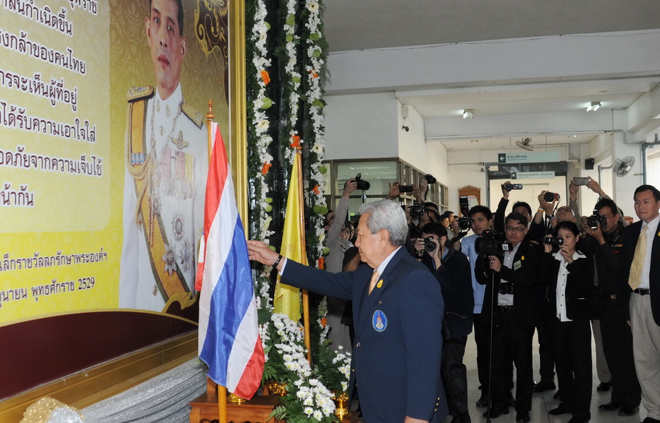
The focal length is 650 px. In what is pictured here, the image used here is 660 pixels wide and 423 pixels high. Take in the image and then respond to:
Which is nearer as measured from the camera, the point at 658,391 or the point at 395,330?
the point at 395,330

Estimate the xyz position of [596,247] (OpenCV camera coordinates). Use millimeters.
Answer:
(1991, 272, 4806)

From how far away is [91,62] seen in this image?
2.38 m

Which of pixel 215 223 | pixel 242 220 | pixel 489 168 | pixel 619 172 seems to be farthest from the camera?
pixel 489 168

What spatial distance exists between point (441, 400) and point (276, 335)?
0.92m

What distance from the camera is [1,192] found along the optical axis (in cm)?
192

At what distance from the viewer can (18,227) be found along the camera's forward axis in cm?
198

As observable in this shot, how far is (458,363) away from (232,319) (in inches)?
104

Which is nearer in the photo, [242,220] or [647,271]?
[242,220]

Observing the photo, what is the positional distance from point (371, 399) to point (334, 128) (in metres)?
7.72

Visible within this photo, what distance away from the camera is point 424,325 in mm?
2407

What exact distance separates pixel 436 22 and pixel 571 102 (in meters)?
5.48

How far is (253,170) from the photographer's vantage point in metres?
3.68

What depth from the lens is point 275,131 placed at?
157 inches

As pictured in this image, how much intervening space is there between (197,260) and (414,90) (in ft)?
23.2

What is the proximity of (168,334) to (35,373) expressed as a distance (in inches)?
35.9

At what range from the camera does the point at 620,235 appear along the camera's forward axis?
5082 millimetres

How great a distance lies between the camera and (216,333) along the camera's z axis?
236 centimetres

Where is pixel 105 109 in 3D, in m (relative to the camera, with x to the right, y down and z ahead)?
(-0.84, -0.38, 2.46)

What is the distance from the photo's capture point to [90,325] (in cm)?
234

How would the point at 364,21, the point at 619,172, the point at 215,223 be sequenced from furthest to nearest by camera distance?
the point at 619,172 > the point at 364,21 > the point at 215,223

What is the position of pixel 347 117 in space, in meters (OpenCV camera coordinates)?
(0.27, -1.43, 9.95)

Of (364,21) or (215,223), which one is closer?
(215,223)
